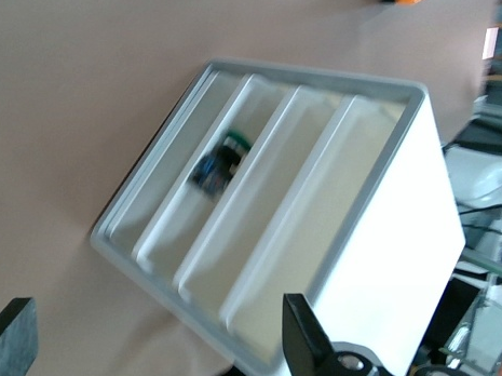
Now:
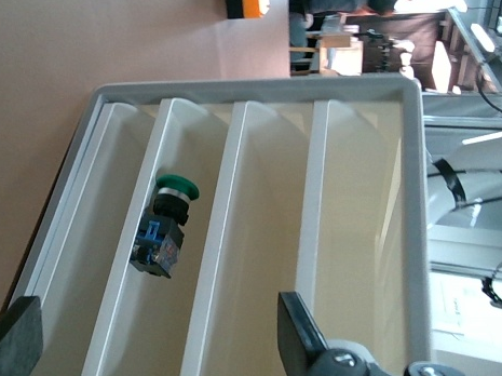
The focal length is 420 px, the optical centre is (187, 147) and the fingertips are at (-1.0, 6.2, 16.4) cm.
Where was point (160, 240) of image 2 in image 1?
[210, 170]
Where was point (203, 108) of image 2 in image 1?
[271, 86]
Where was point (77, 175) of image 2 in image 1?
[177, 122]
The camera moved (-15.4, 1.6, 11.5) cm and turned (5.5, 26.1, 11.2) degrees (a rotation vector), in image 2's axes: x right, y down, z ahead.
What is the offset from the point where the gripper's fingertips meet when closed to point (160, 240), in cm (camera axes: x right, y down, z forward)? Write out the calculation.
Match in image 1: (210, 170)
Lens distortion: small
Without the rotation = (210, 170) rotated by (-5.5, -26.1, -11.2) degrees = (18, 230)
Shift in x = 18 − 160 = -142 px
Pixels from centre = 18 − 187 = -169 px
Depth = (focal length × move right − pixels from centre × move ahead) ÷ shift = (420 × (-15.4) − (-169) × 11.5) ÷ (-142) = (-6468 − (-1943.5)) ÷ (-142) = -4524.5 ÷ (-142) = 31.9 cm
Right of the camera = (x − centre x) × depth ÷ focal length = (160 − 187) × 31.9 ÷ 420 = -2.1 cm
Down from the camera = (y − centre y) × depth ÷ focal length = (240 − 147) × 31.9 ÷ 420 = 7.1 cm
From the fingertips = (right, down, depth) − fingertips = (-2.1, 7.1, 31.9) − (-1.0, 6.2, 16.4) = (-1.1, 0.9, 15.5) cm
Would the fingertips close on that exact spot? no
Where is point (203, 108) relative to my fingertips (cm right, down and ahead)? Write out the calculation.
Match in image 1: (271, 86)
Lens distortion: small
Without the rotation = (271, 86) rotated by (-5.5, -26.1, -11.2) degrees = (68, 130)
Shift in x = 68 − 203 = -135 px
Pixels from centre = 68 − 187 = -119 px
Depth = (focal length × move right − pixels from centre × move ahead) ÷ shift = (420 × (-15.4) − (-119) × 11.5) ÷ (-135) = (-6468 − (-1368.5)) ÷ (-135) = -5099.5 ÷ (-135) = 37.8 cm
Right of the camera = (x − centre x) × depth ÷ focal length = (203 − 187) × 37.8 ÷ 420 = 1.4 cm
Down from the camera = (y − centre y) × depth ÷ focal length = (108 − 147) × 37.8 ÷ 420 = -3.5 cm
From the fingertips = (right, down, depth) − fingertips = (1.4, -3.5, 37.8) − (-1.0, 6.2, 16.4) = (2.4, -9.7, 21.4) cm
Would the fingertips close on that exact spot? no
